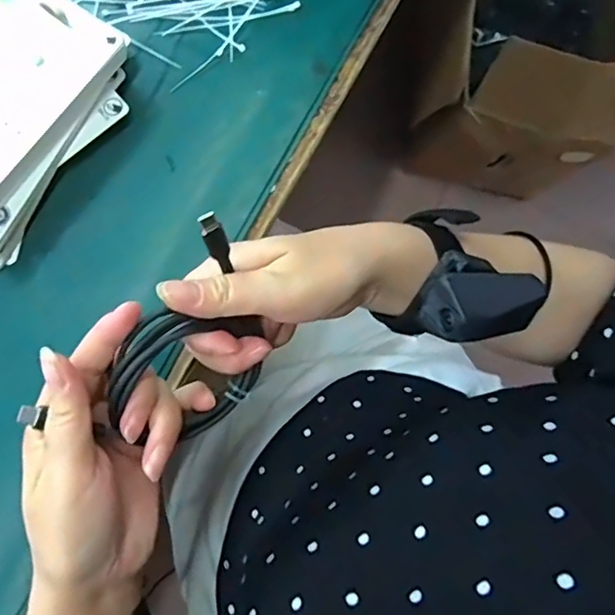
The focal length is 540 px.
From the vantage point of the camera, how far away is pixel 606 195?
5.446 ft

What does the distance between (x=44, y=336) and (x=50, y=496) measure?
0.142 m

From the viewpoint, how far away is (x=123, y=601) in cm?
28.4

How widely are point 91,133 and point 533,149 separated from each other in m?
0.850

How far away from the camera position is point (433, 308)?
29.4cm

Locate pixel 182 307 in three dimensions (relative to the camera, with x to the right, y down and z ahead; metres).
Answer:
(-0.059, -0.001, 0.253)

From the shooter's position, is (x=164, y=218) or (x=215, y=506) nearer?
(x=164, y=218)

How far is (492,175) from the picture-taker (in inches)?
43.01

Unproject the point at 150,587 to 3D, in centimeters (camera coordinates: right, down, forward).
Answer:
(-21.1, 35.9, 76.0)

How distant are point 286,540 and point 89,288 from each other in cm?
20.2

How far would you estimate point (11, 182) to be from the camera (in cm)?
33.0

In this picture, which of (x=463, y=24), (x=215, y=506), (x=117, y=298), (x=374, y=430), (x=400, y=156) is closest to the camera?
(x=117, y=298)

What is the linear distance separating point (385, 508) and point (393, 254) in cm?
13.2

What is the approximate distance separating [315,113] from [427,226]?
13.3 centimetres

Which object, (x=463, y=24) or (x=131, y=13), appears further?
(x=463, y=24)

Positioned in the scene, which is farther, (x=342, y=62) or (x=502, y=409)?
(x=342, y=62)

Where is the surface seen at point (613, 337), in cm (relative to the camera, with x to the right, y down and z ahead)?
(17.4, 1.3, 34.7)

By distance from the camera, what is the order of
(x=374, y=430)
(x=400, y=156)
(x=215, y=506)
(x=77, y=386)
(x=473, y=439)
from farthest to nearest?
(x=400, y=156), (x=215, y=506), (x=374, y=430), (x=473, y=439), (x=77, y=386)

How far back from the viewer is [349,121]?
113.9 cm

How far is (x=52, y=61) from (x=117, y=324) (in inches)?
8.01

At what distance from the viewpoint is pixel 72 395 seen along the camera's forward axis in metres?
0.243

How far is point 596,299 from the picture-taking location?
0.372 meters

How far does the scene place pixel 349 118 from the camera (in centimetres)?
113.7
